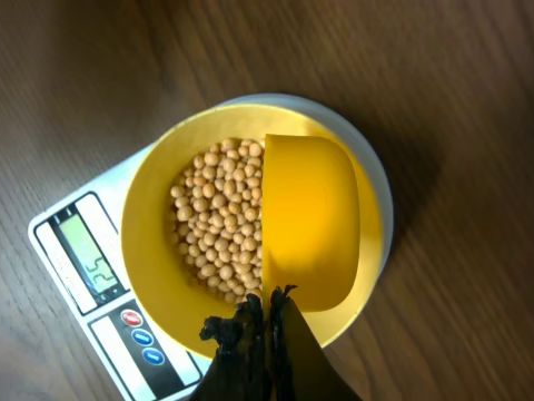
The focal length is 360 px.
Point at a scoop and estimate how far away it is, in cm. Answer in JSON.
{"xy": [309, 187], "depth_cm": 12.0}
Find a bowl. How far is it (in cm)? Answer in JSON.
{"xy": [178, 305], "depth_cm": 18.3}
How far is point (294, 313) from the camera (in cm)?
8.2
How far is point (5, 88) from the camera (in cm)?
24.7
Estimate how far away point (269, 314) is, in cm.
8.9
